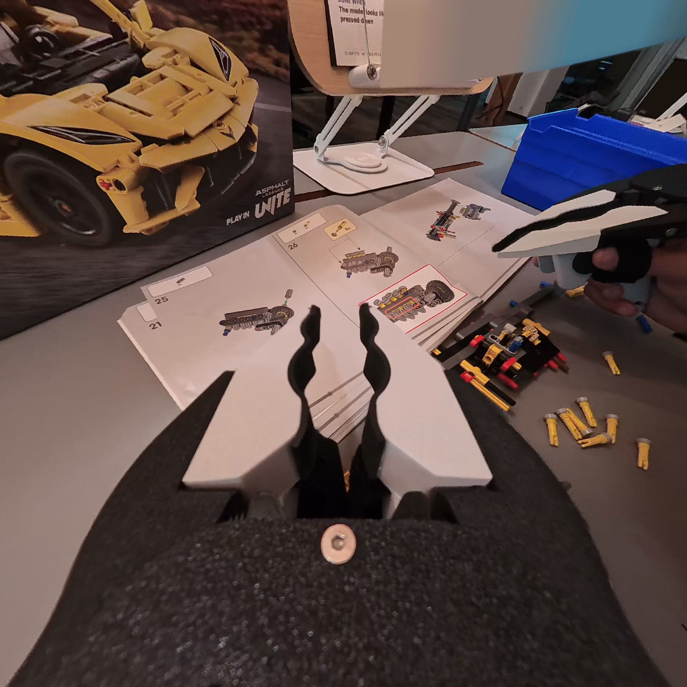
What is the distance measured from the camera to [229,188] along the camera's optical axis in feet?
0.921

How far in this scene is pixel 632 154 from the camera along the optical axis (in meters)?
0.355

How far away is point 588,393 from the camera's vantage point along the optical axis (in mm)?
237

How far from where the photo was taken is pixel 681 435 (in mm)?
220

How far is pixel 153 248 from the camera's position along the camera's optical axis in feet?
0.834

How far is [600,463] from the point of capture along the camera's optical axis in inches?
7.82

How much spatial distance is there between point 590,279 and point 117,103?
1.311ft

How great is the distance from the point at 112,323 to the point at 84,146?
0.120 metres

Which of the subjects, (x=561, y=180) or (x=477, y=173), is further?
(x=477, y=173)

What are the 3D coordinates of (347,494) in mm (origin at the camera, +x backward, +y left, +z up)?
(-165, -2, -86)

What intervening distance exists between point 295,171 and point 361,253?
0.250 metres

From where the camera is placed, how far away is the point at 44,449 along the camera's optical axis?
0.166m

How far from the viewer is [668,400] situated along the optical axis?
0.241 metres

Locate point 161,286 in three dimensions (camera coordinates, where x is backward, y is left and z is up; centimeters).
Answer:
(-25.8, 16.3, 5.1)

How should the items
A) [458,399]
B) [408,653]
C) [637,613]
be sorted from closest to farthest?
[408,653] → [458,399] → [637,613]

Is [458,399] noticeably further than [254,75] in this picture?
No

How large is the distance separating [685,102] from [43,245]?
1.850 metres

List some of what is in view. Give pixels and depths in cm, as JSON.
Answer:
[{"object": "open manual", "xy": [260, 290], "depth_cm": 26.6}, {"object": "blue bin", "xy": [594, 156], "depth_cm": 38.2}, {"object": "white stand", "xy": [364, 163], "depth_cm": 48.0}, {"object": "table", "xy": [67, 427], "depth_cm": 17.5}]
